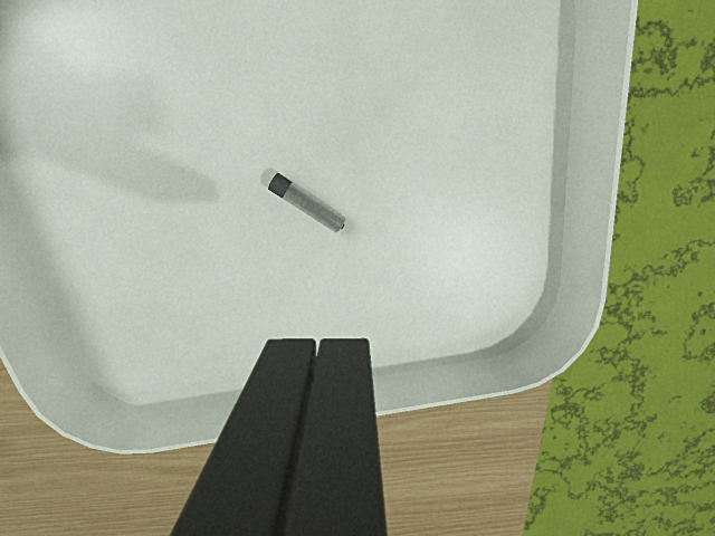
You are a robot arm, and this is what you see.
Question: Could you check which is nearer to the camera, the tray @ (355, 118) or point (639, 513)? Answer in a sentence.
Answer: The tray @ (355, 118) is the nearer one.

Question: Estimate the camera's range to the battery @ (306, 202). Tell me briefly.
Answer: 17.5 cm from the camera.

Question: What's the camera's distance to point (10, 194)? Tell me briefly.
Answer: Looks like 17.3 cm.

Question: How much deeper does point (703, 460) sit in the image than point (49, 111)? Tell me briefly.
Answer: Close to 129.0 cm.

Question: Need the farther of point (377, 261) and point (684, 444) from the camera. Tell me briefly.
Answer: Point (684, 444), I'd say.

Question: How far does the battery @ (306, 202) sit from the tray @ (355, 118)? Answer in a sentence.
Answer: They're about 5.2 cm apart.

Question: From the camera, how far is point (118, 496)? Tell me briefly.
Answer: 24.1 cm.

